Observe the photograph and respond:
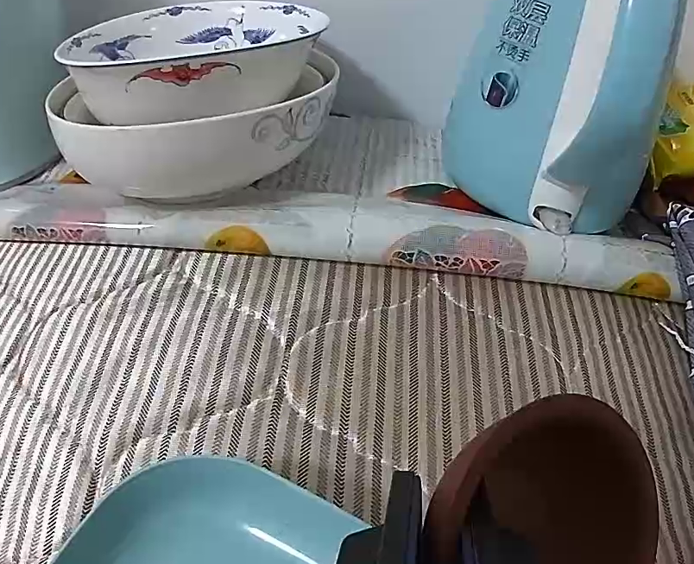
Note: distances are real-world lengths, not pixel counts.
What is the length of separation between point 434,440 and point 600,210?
19.1 centimetres

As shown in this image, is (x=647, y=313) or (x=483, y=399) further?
(x=647, y=313)

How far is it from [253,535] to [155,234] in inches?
7.28

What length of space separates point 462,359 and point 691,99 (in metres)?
0.306

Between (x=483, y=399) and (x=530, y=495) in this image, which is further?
(x=483, y=399)

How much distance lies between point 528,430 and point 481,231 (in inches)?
7.75

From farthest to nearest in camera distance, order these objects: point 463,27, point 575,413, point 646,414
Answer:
point 463,27, point 646,414, point 575,413

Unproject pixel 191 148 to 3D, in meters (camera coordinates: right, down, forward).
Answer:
(-0.082, -0.070, 0.263)

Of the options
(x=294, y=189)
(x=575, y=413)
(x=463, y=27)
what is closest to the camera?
(x=575, y=413)

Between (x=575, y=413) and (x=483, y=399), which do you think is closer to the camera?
(x=575, y=413)

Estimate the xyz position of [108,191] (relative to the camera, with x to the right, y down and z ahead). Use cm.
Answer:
(-15.5, -6.1, 31.5)

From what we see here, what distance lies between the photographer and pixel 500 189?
32.3 centimetres

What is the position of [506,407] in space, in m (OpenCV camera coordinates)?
(0.077, 0.060, 0.244)

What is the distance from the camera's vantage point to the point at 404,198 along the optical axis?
35.7cm

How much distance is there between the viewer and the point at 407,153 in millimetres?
401

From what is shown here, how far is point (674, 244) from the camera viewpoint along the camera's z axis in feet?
0.935

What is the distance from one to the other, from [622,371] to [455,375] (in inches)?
3.92

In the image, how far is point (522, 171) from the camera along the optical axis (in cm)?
30.7

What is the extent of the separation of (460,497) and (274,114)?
0.747ft

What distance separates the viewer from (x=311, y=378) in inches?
9.88

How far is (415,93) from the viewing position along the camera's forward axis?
0.431 metres

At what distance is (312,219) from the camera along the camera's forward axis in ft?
0.967

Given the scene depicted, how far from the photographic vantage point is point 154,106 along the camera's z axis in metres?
0.262
